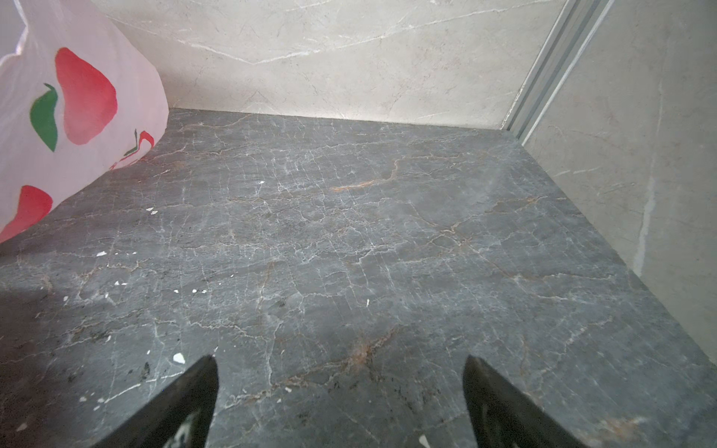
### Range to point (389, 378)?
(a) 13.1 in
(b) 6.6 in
(b)

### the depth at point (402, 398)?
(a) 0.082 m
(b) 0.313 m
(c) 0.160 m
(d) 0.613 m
(c)

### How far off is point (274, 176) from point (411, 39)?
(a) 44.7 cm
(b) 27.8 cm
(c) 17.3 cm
(b)

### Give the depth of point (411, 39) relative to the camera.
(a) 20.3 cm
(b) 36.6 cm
(b)

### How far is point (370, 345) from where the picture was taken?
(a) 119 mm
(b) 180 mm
(b)

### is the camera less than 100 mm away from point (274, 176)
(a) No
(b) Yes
(a)

